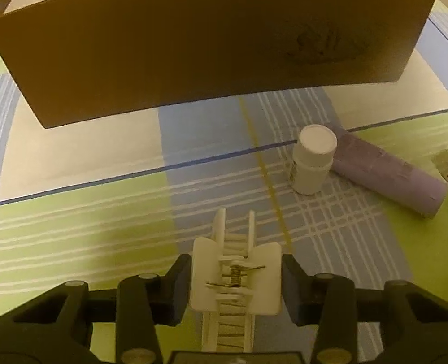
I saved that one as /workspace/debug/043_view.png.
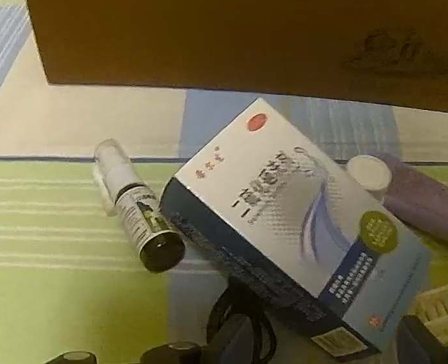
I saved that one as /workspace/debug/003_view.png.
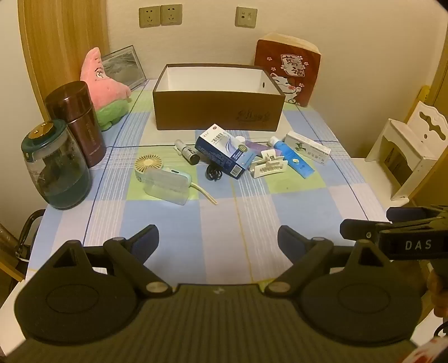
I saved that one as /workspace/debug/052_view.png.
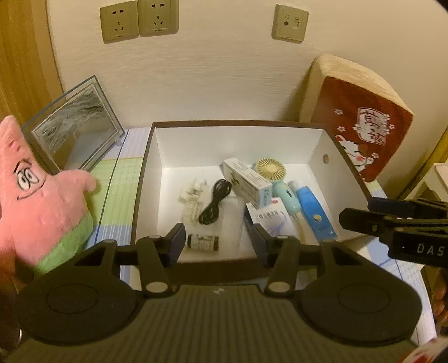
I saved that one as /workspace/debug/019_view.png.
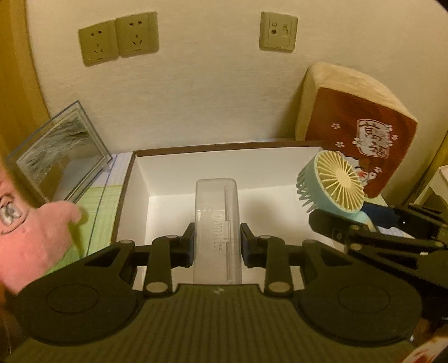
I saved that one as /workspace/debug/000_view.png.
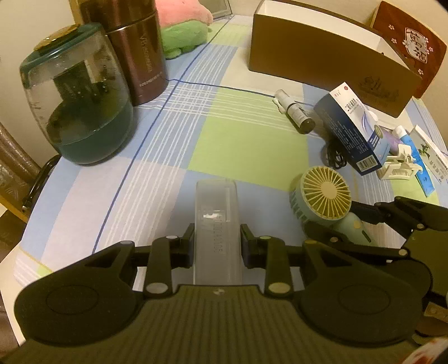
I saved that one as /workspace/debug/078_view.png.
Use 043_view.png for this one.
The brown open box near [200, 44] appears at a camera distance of 22 cm.
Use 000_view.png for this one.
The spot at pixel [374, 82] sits 34 cm from the camera.
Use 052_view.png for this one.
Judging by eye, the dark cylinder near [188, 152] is 47 cm from the camera.
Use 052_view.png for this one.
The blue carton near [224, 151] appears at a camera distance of 43 cm.
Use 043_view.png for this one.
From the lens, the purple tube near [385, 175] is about 22 cm away.
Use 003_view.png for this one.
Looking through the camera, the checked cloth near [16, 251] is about 26 cm away.
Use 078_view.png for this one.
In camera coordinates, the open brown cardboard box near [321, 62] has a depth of 29 cm.
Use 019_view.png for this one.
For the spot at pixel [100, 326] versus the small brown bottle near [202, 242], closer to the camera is the spot at pixel [100, 326].
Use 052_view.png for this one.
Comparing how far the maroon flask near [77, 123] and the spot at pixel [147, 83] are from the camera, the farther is the spot at pixel [147, 83].
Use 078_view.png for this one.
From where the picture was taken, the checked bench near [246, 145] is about 26 cm away.
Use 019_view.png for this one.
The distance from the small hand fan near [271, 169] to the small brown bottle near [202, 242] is 19 cm.
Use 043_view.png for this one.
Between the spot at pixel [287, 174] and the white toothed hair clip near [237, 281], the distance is 12 cm.
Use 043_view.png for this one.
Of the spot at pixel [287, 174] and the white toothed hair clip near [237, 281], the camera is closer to the white toothed hair clip near [237, 281].
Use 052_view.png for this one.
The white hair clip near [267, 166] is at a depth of 45 cm.
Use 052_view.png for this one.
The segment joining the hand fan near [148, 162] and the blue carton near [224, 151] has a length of 16 cm.
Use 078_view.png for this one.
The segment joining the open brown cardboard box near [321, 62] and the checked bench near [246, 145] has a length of 22 cm.
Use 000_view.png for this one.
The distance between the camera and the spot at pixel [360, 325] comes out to 4 cm.
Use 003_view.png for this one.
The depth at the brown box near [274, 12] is 28 cm.
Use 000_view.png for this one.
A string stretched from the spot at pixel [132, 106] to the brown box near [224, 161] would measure 25 cm.
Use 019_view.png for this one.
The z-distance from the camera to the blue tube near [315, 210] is 37 cm.
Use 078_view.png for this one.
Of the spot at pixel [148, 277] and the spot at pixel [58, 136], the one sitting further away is the spot at pixel [58, 136].
